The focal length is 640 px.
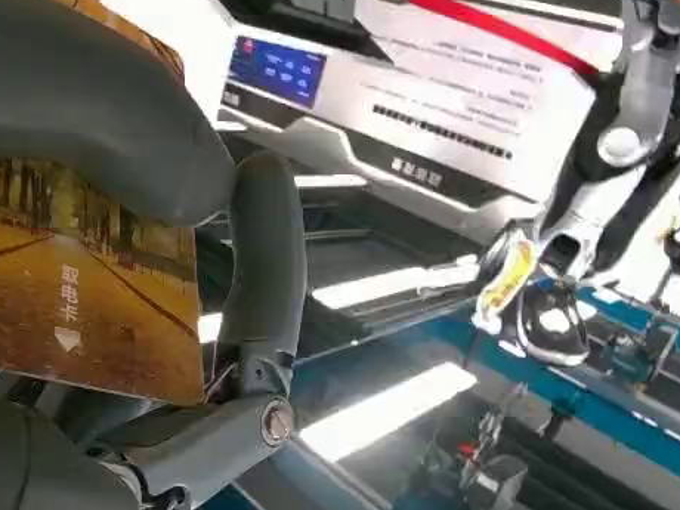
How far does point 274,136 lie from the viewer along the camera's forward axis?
28.935 ft

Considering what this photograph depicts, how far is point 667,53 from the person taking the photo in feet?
4.946

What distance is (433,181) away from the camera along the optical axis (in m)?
8.078

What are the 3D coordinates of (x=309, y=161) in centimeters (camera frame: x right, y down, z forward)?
(-43.6, -124.6, 871.2)

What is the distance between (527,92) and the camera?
7429mm

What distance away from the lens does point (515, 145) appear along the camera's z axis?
7537 mm

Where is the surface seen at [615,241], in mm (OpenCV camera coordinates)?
(665, -30, 1706)

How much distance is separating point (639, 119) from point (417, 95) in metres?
6.794

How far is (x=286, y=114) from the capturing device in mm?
8832

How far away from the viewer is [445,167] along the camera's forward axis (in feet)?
26.219

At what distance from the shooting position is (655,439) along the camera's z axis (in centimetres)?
401.8

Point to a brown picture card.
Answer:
[36, 283]
